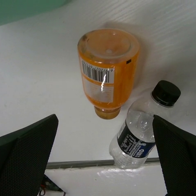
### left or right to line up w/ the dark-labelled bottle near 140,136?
right

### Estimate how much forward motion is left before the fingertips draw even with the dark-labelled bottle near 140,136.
1.3 centimetres

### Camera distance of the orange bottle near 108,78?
15.6 centimetres

